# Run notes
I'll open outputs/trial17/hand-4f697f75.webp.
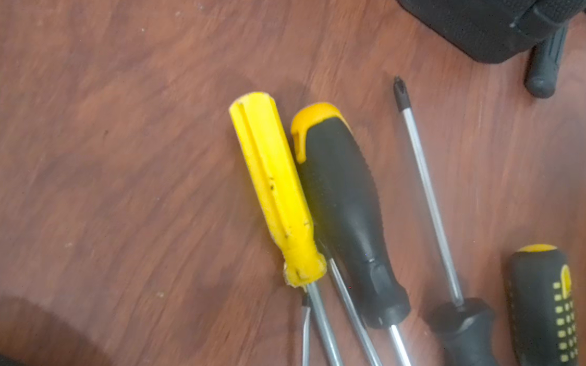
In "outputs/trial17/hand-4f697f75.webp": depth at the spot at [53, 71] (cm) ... 13.7
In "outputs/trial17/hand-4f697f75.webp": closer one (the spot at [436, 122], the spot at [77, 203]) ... spot at [77, 203]
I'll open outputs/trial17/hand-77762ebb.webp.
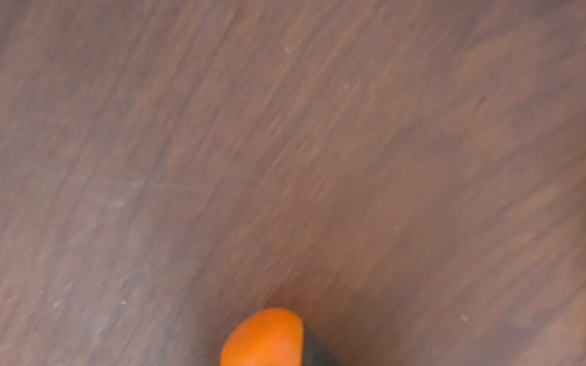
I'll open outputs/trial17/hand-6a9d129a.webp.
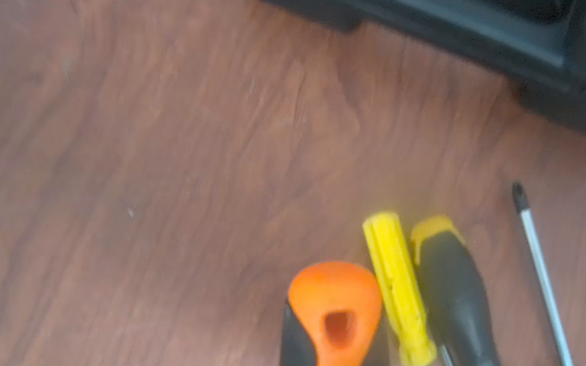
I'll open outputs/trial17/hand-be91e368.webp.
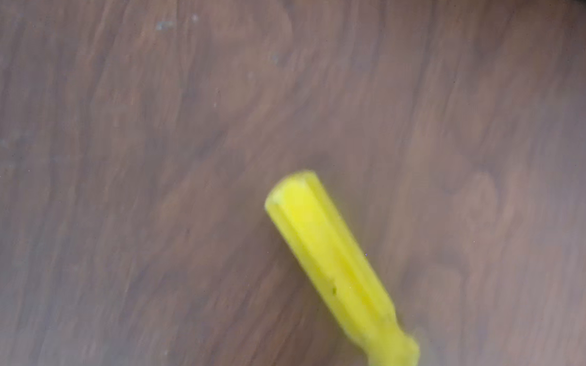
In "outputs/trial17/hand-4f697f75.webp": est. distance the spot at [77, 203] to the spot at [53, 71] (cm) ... 4.3
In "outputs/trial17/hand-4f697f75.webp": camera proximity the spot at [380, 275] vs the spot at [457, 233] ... spot at [380, 275]
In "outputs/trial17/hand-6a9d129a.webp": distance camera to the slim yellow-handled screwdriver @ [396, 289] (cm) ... 15.2
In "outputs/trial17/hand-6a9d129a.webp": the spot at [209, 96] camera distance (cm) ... 20.8
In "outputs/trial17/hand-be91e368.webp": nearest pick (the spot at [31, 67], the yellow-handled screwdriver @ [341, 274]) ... yellow-handled screwdriver @ [341, 274]
